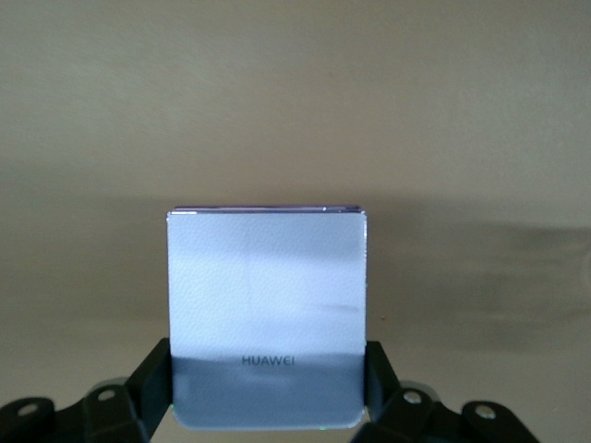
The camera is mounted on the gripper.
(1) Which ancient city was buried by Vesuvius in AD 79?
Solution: Pompeii
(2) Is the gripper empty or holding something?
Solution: It has a flat, pale, squarish object between its two jaws.
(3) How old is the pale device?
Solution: I can't tell its age from the photo.
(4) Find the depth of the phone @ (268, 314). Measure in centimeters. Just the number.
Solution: 13.1
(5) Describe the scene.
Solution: A pale bluish, squarish device with HUAWEI written on it sits between two black gripper fingers. Behind it is a plain beige-grey surface with a band of shadow across it. Nothing else stands out in view.
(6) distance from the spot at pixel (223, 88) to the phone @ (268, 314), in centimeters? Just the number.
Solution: 16.0
